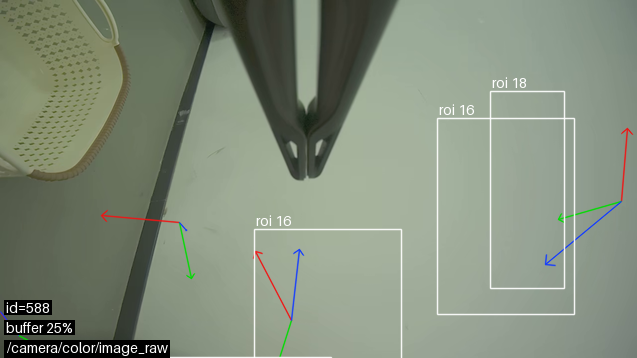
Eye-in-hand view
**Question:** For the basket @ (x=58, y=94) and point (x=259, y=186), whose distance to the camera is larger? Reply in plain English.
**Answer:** Point (x=259, y=186), it's more distant.

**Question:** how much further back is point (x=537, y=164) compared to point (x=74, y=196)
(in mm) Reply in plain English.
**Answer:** Just about 113mm.

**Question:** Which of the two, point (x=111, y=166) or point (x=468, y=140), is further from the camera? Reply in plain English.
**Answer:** My answer is point (x=468, y=140).

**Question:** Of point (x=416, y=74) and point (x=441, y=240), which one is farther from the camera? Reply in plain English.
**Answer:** Point (x=416, y=74) is the more distant one.

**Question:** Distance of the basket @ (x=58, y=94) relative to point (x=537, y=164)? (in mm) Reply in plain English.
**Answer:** Just about 961mm.

